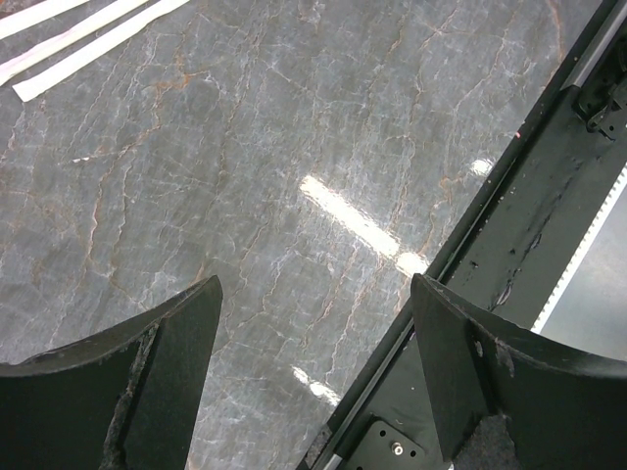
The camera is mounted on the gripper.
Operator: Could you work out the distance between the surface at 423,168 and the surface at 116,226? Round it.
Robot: 30 cm
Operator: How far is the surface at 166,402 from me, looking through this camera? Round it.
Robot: 10 cm
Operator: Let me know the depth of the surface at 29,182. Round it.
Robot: 31 cm
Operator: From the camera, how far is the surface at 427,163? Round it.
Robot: 40 cm
